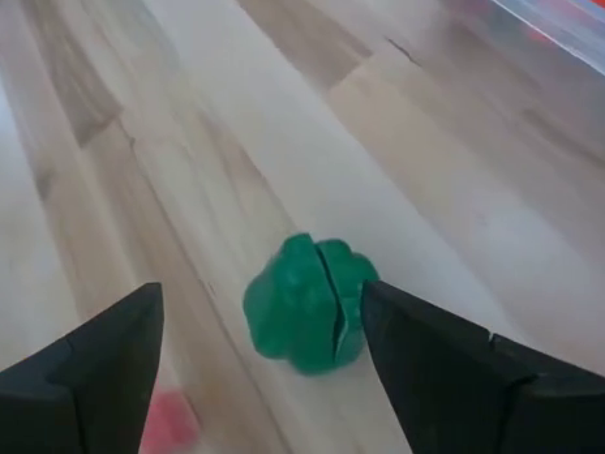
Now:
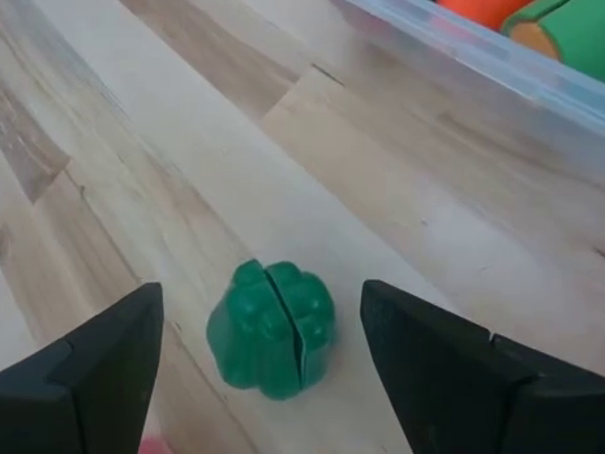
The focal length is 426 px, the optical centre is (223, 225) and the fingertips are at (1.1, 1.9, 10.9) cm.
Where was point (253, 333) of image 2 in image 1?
[294, 306]
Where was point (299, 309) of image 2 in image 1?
[345, 288]
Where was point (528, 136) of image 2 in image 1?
out of view
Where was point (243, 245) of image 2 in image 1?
[287, 216]
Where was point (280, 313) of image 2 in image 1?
[327, 290]
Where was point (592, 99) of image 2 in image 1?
out of view
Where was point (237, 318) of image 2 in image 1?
[281, 290]
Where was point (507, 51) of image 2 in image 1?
out of view
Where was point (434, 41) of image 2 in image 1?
[540, 22]
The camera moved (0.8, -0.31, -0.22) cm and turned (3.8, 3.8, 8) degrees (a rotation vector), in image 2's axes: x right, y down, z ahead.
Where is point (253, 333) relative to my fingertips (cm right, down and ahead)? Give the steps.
Match in image 1: (294, 306)
Lens distortion: small
Without the rotation = (294, 306) rotated by (-3.8, -3.8, -8) degrees = (279, 326)
Shift in x = 279 − 253 = 26 px
Pixels from centre = 279 − 223 = 56 px
Depth = (focal length × move right − pixels from centre × move ahead) ÷ shift = (426 × 0.8 − 56 × (-0.22)) ÷ 26 = (340.8 − (-12.32)) ÷ 26 = 353.12 ÷ 26 = 13.6 cm
Right of the camera = (x − centre x) × depth ÷ focal length = (253 − 223) × 13.6 ÷ 426 = 1.0 cm
Down from the camera = (y − centre y) × depth ÷ focal length = (333 − 225) × 13.6 ÷ 426 = 3.4 cm
Offset = (right, down, depth) − fingertips = (1.0, 3.4, 13.6) − (1.1, 1.9, 10.9) = (-0.1, 1.5, 2.7) cm
Between the fingers? no
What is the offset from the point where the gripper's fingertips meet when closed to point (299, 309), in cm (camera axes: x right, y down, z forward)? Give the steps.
Match in image 1: (345, 288)
Lens distortion: small
Without the rotation = (345, 288) rotated by (-3.8, -3.8, -8) degrees = (326, 300)
Shift in x = 326 − 299 = 27 px
Pixels from centre = 326 − 223 = 103 px
Depth = (focal length × move right − pixels from centre × move ahead) ÷ shift = (426 × 0.8 − 103 × (-0.22)) ÷ 27 = (340.8 − (-22.66)) ÷ 27 = 363.46 ÷ 27 = 13.5 cm
Right of the camera = (x − centre x) × depth ÷ focal length = (299 − 223) × 13.5 ÷ 426 = 2.4 cm
Down from the camera = (y − centre y) × depth ÷ focal length = (309 − 225) × 13.5 ÷ 426 = 2.7 cm
Offset = (right, down, depth) − fingertips = (2.4, 2.7, 13.5) − (1.1, 1.9, 10.9) = (1.3, 0.8, 2.6) cm
Between the fingers? no
